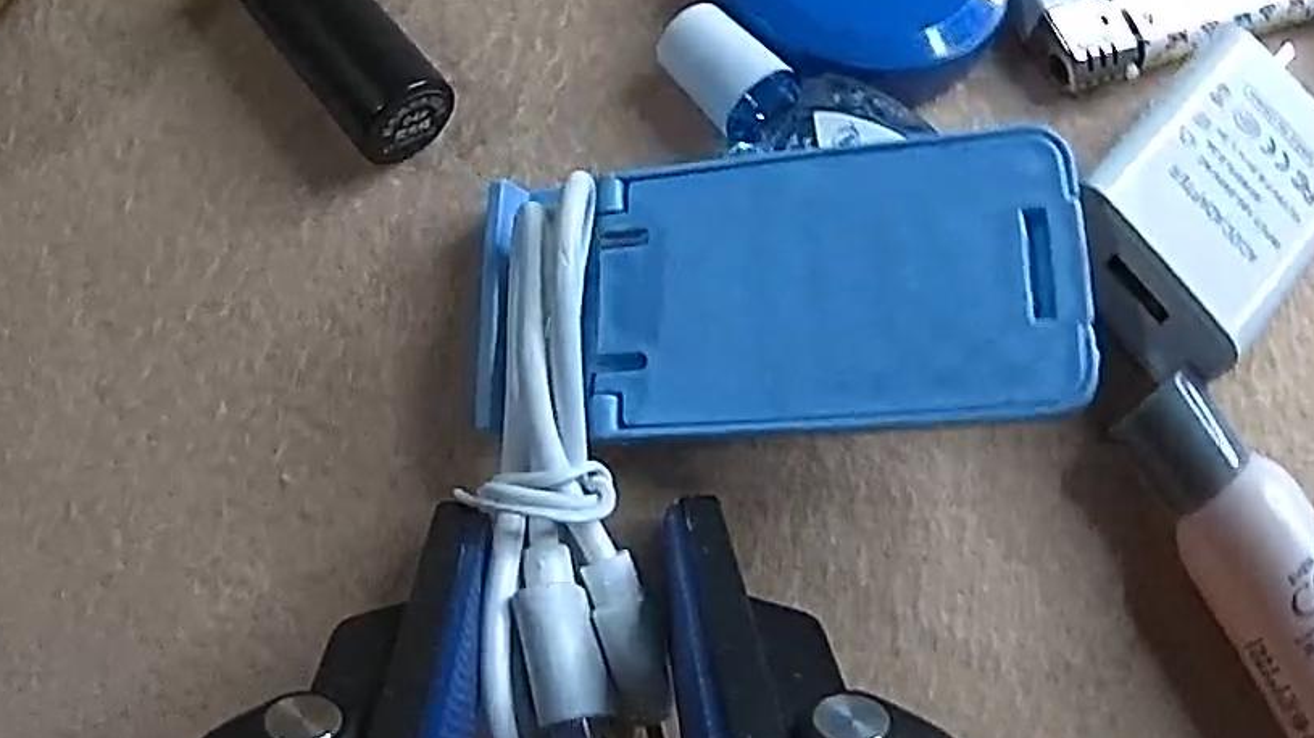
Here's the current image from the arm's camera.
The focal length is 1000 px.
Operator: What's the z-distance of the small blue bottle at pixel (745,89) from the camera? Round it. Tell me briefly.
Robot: Somewhere near 5 inches.
